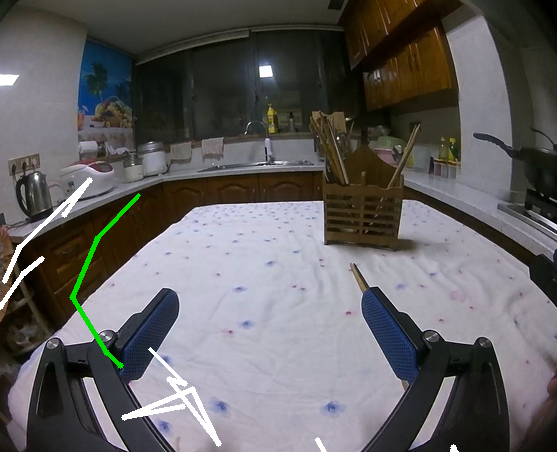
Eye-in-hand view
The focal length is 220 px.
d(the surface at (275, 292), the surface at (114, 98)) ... 2.356 metres.
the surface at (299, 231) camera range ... 0.482 metres.
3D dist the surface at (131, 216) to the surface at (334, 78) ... 2.080 metres.
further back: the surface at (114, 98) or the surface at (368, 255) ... The surface at (114, 98).
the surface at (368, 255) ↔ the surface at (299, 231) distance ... 0.167 metres.
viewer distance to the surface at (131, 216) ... 1.099 metres.
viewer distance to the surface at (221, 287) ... 0.296 metres.
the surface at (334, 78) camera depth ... 1.779 metres.
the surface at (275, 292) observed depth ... 0.284 metres.
